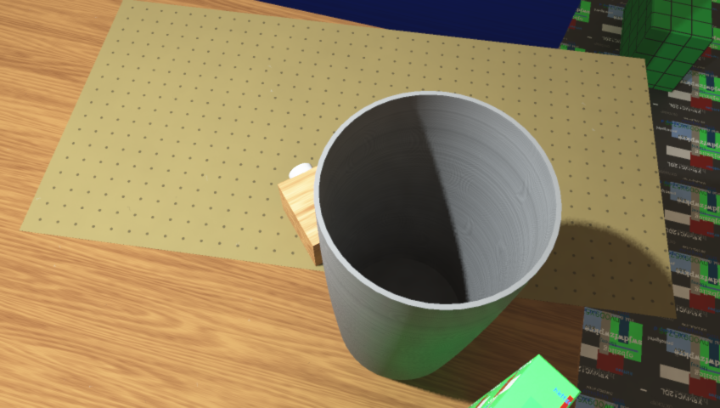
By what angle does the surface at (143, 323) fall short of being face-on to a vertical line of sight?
around 0°
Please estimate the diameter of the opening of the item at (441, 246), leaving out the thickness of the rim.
around 4 in
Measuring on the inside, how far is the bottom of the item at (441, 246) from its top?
around 8 in
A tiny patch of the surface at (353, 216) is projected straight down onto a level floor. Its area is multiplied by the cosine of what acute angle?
around 88°
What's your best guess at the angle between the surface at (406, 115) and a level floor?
around 90°
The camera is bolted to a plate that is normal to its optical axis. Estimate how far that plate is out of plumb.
around 63°
